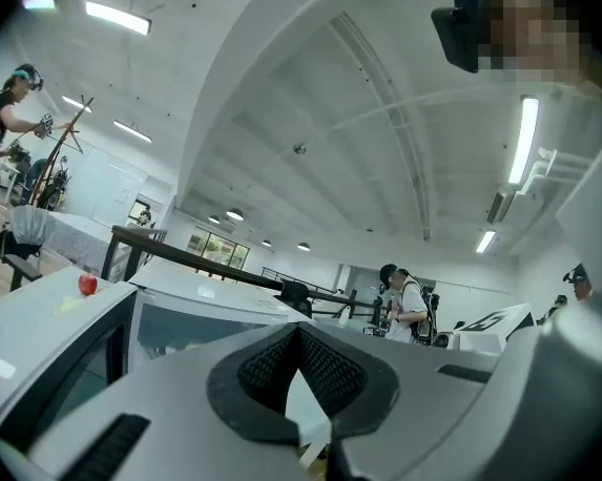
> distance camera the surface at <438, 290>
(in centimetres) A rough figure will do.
~367 centimetres.
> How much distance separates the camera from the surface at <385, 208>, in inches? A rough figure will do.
~155 inches.
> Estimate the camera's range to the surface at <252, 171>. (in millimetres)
~3903 millimetres.
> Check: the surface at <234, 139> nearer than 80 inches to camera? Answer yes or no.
No.
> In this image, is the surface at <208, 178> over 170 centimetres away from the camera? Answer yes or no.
Yes.
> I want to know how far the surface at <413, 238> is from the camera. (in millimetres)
~4595 millimetres.
